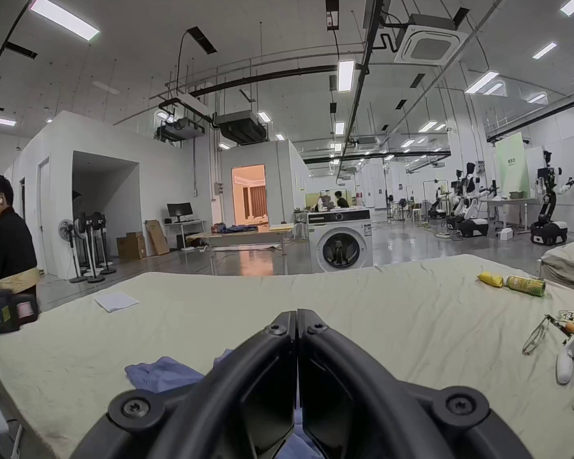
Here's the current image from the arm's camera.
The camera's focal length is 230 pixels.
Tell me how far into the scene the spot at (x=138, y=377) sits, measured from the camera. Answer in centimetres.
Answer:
38.8 cm
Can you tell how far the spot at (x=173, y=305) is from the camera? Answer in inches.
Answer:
32.6 in
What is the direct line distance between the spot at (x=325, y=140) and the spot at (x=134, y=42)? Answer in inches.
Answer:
307.3 in
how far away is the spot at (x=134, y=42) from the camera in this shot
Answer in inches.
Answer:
140.7 in
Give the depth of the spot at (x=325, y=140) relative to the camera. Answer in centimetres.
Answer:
906.7 cm
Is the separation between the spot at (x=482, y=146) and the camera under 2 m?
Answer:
no
